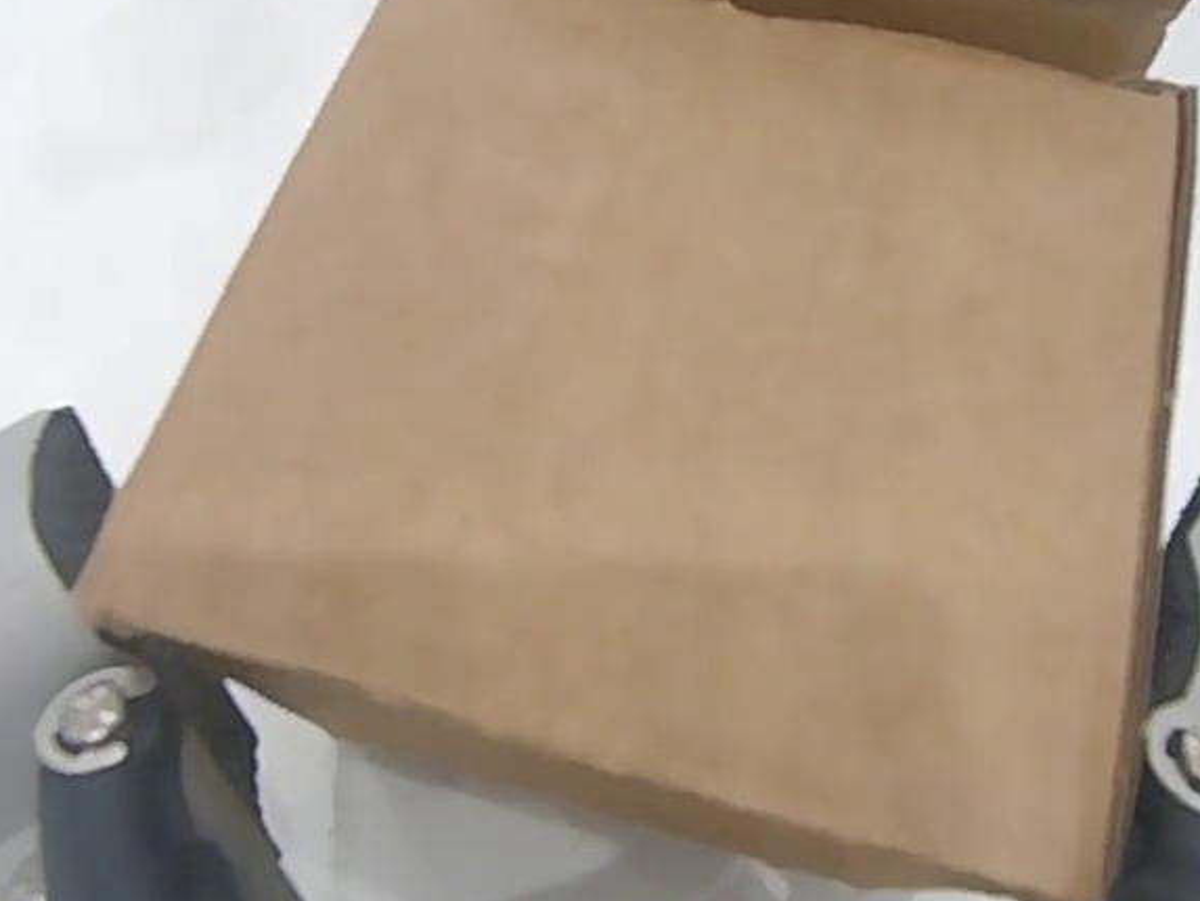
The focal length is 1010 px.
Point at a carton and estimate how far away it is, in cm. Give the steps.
Position in the image: (687, 405)
Edge pixels: (278, 188), (1169, 399)
Size in pixels = sqrt((1169 - 278)^2 + (399 - 188)^2) = 916 px
Actual size ≈ 8.1 cm
Depth = focal length * actual size / size in pixels = 1010 * 8.1 / 916 = 8.9 cm
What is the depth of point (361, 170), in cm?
9.1
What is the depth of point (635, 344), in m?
0.084
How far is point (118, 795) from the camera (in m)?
0.073
